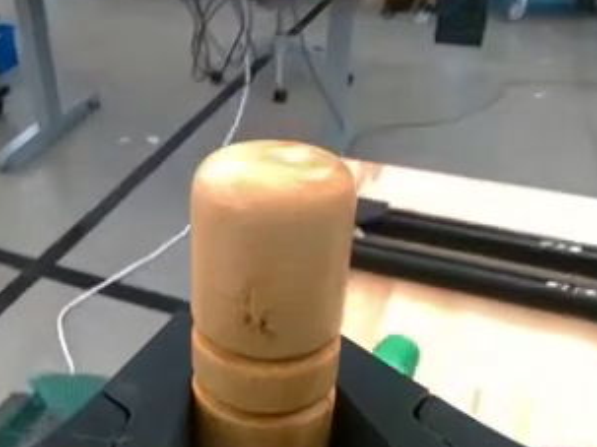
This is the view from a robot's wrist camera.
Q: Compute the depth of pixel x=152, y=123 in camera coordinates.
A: 9.2 ft.
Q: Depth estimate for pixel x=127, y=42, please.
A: 12.1 ft.
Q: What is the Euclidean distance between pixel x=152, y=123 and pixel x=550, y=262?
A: 8.1 ft.
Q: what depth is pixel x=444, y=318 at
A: 1.6 ft.
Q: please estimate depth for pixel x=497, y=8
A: 14.1 ft.
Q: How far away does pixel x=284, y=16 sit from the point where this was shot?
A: 10.5 ft.
